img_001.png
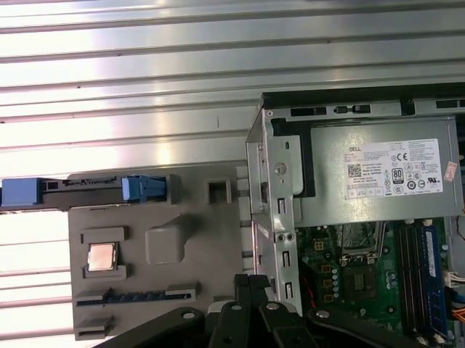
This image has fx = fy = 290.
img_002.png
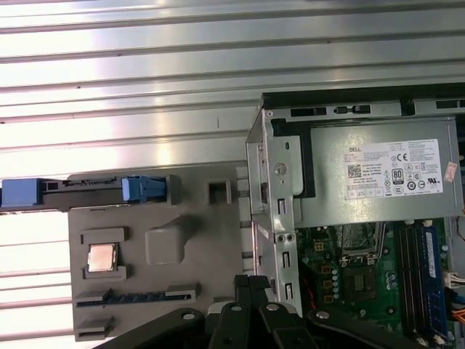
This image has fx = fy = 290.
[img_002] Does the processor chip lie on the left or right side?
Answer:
left
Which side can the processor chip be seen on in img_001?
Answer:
left
